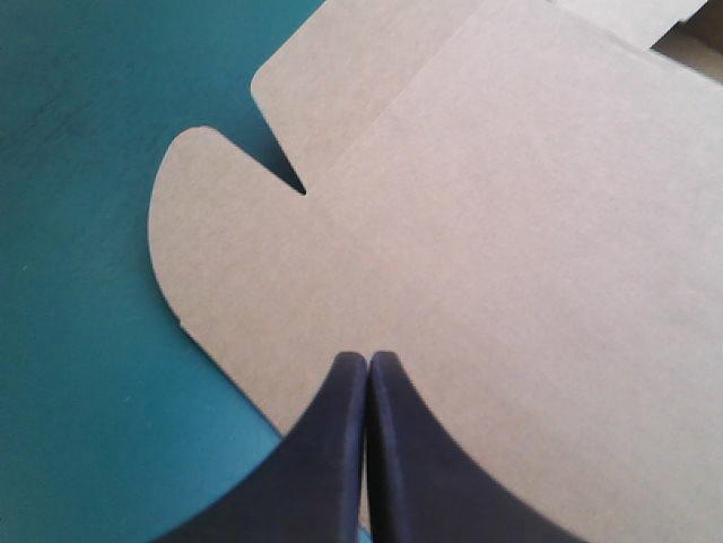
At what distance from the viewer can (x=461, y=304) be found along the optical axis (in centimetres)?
32.2

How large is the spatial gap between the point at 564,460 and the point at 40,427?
0.254 m

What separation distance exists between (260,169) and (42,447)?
0.656ft

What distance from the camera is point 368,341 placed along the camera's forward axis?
0.303 metres

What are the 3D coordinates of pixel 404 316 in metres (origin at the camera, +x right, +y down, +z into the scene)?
(0.025, 0.040, 0.316)

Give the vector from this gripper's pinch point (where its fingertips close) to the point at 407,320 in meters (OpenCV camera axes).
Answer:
(0.025, 0.010, 0.191)

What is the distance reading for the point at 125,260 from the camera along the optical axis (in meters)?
0.334

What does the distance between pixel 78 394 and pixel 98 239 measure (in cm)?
9.9

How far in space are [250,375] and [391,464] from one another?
0.734 ft

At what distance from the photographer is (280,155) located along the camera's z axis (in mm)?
386

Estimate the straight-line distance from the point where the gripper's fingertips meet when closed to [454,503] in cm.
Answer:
5.6

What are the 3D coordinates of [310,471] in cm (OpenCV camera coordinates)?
(-0.7, 3.0, 7.5)

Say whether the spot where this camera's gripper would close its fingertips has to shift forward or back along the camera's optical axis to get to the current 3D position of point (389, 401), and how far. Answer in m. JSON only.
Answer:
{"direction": "back", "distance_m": 0.027}

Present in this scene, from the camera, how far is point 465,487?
0.072 metres

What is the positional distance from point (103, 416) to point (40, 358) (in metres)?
0.052

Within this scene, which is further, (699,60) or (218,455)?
(699,60)

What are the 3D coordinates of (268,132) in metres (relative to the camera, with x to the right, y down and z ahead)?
(-0.066, -0.080, 0.399)

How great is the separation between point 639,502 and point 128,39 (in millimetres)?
473

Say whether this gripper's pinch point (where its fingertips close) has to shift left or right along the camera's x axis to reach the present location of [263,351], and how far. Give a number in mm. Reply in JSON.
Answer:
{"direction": "left", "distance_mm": 53}

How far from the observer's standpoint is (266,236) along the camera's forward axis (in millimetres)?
345

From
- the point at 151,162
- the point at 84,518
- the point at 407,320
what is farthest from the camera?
the point at 151,162

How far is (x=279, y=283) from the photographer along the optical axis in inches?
12.78

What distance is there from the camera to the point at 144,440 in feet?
0.894

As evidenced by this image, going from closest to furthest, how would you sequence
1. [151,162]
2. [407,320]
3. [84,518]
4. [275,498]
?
[275,498] → [84,518] → [407,320] → [151,162]

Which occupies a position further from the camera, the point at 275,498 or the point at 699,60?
the point at 699,60

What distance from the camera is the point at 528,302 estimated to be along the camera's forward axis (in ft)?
1.054

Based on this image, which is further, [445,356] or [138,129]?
[138,129]
